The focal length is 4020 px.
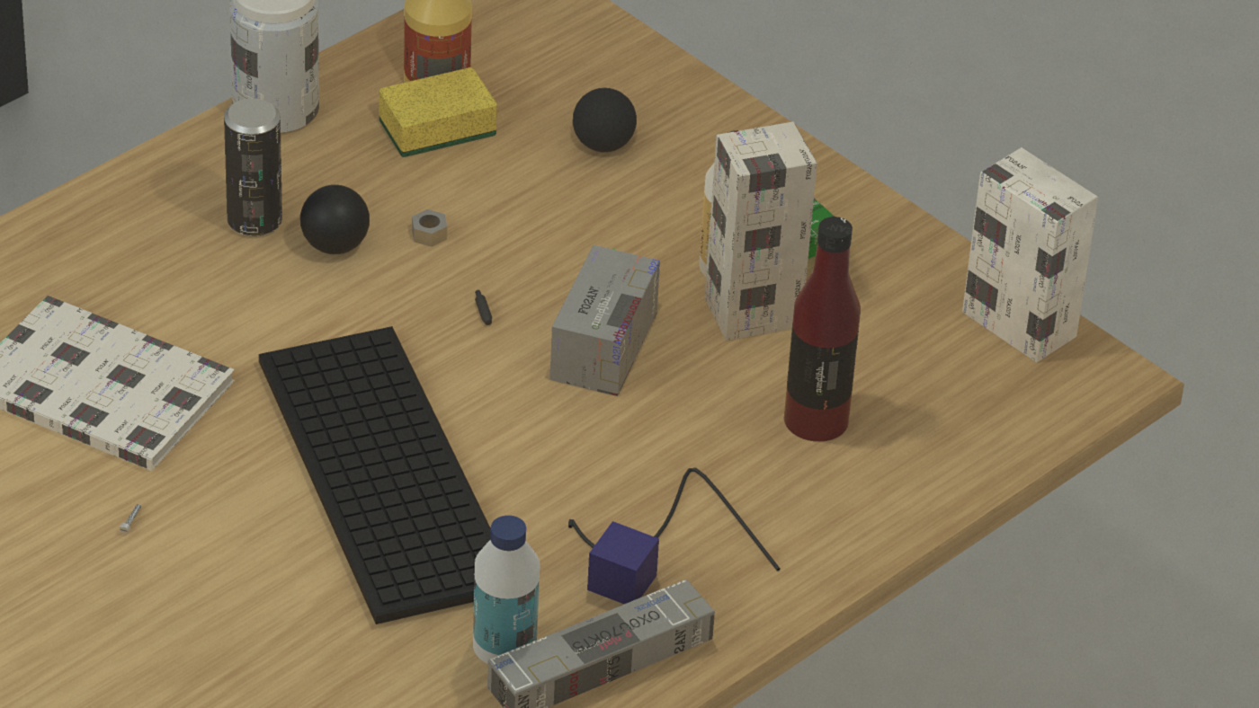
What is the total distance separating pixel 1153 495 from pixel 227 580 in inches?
61.14

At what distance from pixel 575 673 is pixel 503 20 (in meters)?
0.960

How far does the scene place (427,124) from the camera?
3952 mm

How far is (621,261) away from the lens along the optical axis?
3.761m

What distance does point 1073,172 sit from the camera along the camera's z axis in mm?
5181

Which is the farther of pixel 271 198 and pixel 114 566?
pixel 271 198

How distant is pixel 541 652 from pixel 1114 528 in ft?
4.659

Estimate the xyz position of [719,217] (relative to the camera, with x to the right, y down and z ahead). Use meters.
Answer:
(0.084, -0.126, 3.732)

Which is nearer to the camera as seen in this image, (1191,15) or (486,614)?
(486,614)

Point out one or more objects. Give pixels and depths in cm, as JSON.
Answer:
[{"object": "keyboard", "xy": [381, 471], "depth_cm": 360.7}]

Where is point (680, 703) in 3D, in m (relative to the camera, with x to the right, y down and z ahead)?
(0.043, 0.299, 3.432)

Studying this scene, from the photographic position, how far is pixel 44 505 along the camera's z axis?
3.580m

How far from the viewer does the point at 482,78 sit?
4069mm

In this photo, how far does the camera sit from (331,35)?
17.485ft

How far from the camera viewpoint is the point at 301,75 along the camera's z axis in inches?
155.31

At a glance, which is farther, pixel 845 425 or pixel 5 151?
pixel 5 151

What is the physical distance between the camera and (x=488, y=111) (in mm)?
3975

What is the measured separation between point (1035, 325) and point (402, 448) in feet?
1.995
